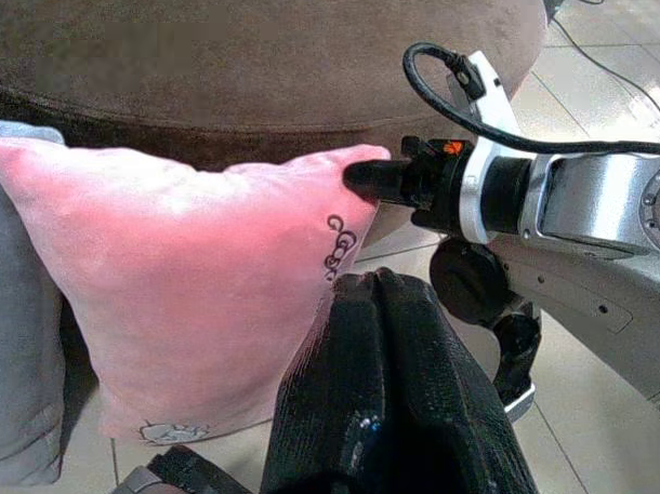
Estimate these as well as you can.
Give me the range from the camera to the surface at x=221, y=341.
14in or so.
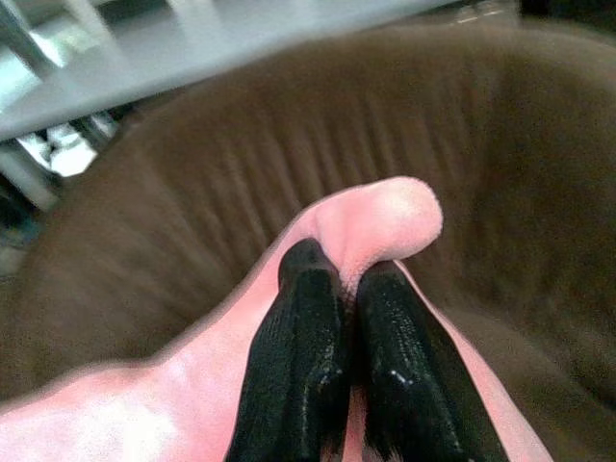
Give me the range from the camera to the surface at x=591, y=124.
14in or so.
